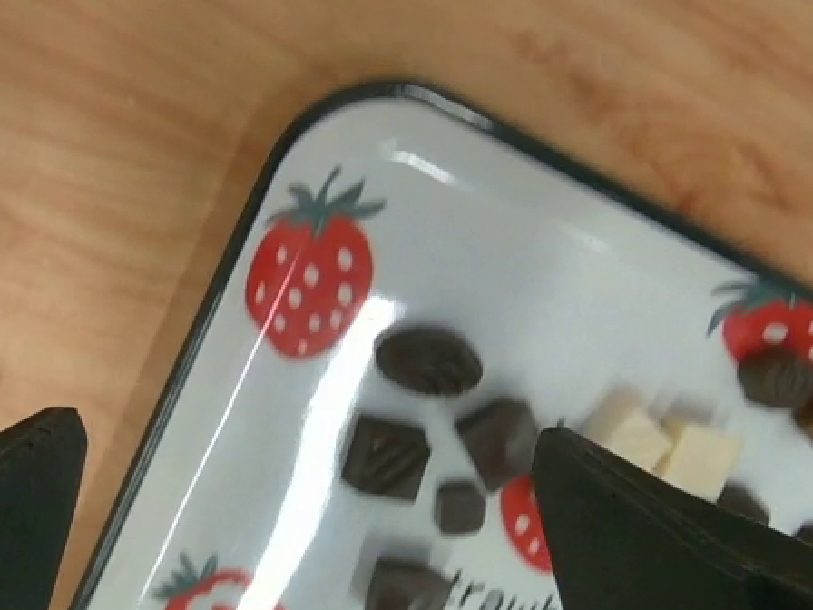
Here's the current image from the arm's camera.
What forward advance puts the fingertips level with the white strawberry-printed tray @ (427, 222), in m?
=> 0.123 m.
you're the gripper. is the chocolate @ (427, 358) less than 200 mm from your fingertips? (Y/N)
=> Y.
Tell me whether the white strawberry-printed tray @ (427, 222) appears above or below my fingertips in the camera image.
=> In the camera image, the white strawberry-printed tray @ (427, 222) is above the fingertips.
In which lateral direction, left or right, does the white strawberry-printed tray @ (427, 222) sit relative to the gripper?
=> For the white strawberry-printed tray @ (427, 222), it's right.
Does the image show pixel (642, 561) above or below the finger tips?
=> Pixel (642, 561) appears below the finger tips in the image.
